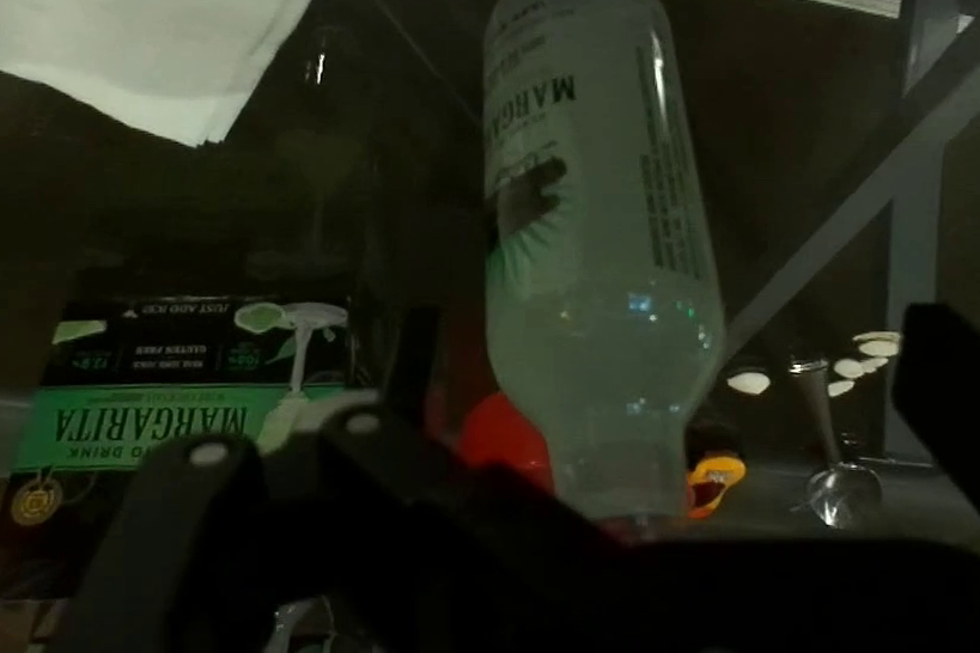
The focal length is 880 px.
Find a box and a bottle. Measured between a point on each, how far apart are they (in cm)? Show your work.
Box: pixel (135, 420), depth ≈ 30.2 cm
Bottle: pixel (597, 187), depth ≈ 17.1 cm
Offset across the image ≈ 16.3 cm
Depth offset = 30.2 − 17.1 = 13.1 cm
Distance = √(offset across the image² + depth offset²) = √(16.3² + 13.1²) = 20.9 cm
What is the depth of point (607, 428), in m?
0.154
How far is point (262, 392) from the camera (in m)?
0.310
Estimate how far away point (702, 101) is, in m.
0.273
